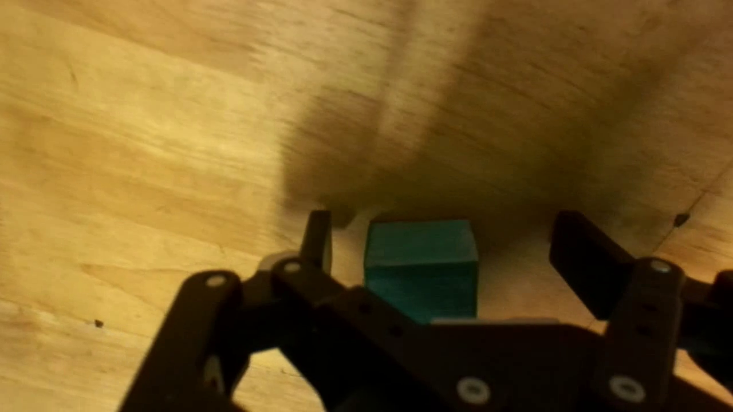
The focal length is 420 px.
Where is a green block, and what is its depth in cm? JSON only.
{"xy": [422, 268], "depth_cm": 14.2}
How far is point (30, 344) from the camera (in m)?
0.23
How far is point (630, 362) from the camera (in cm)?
7.2
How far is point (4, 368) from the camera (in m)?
0.24
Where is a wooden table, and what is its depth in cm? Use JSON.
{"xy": [143, 143], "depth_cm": 16.2}
